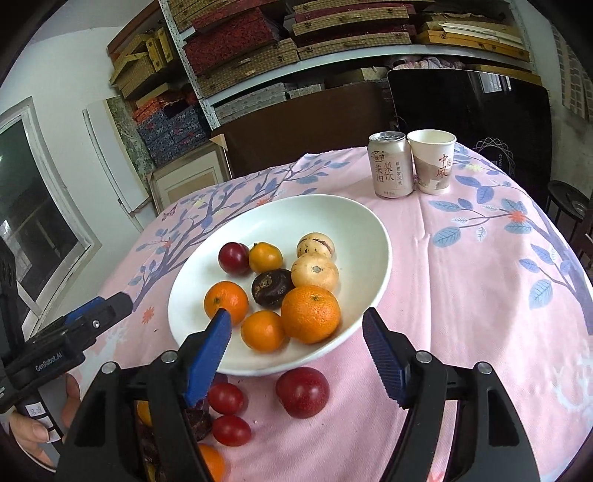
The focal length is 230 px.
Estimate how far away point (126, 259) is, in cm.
46.0
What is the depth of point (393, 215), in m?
0.282
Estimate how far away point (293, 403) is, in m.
0.127
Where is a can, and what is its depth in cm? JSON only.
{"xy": [390, 154], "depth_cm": 26.7}
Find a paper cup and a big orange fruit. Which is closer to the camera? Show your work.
Paper cup: at (433, 146), depth ~ 22.9 cm
Big orange fruit: at (310, 312), depth ~ 16.1 cm
Depths: 16.1 < 22.9
Answer: big orange fruit
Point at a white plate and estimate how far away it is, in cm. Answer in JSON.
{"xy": [359, 236], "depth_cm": 24.6}
